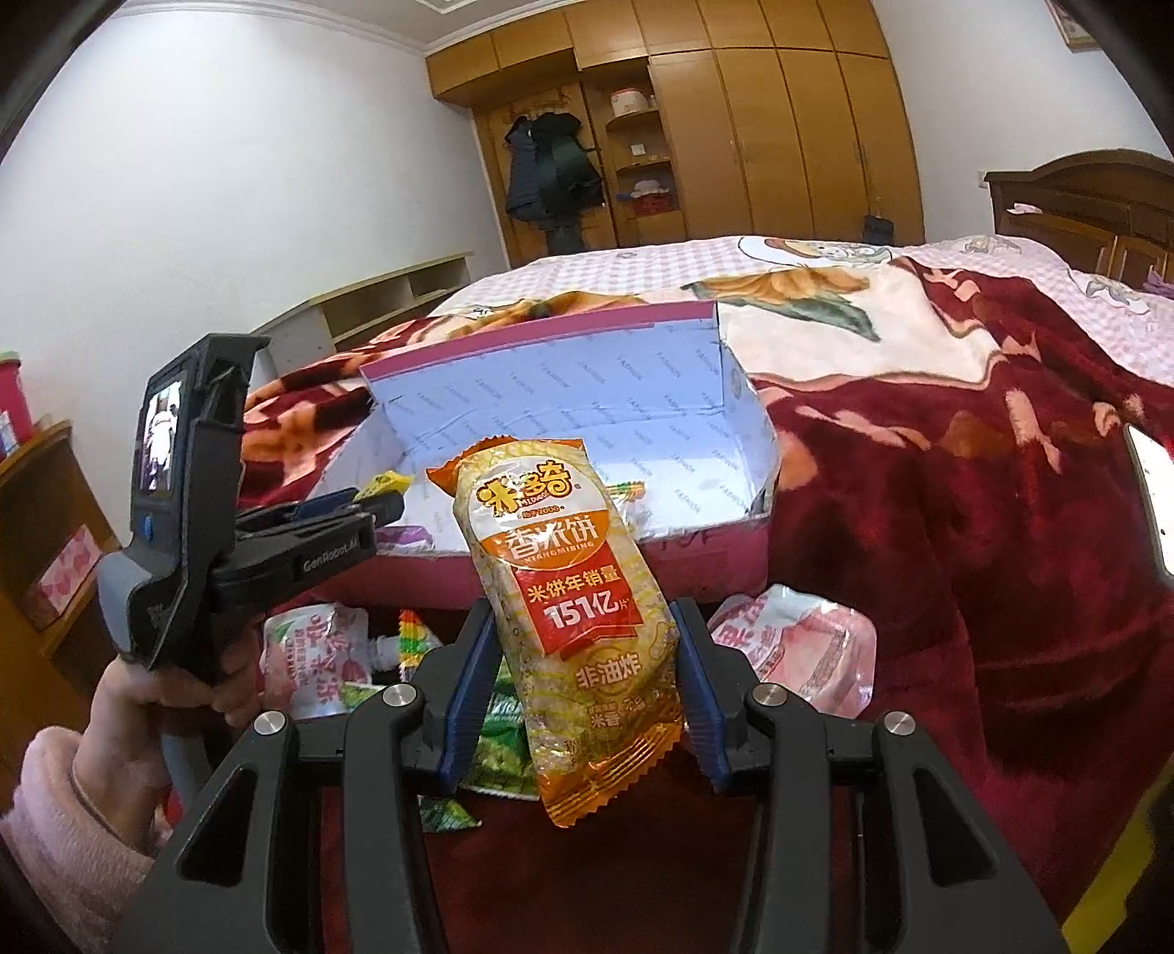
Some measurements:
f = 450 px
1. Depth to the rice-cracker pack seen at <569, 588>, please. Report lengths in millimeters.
106 millimeters
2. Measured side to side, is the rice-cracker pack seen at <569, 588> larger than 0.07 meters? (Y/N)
N
